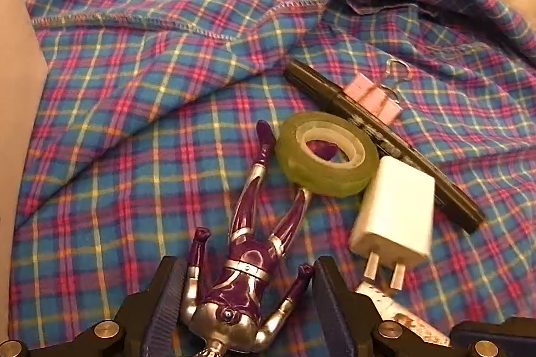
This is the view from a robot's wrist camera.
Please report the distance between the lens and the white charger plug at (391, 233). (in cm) Around 12.0 cm
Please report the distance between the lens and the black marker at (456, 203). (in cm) Around 14.1 cm
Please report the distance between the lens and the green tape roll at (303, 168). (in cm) Around 13.8 cm
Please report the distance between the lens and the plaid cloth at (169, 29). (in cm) Around 19.3 cm
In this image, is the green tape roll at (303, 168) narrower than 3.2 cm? No
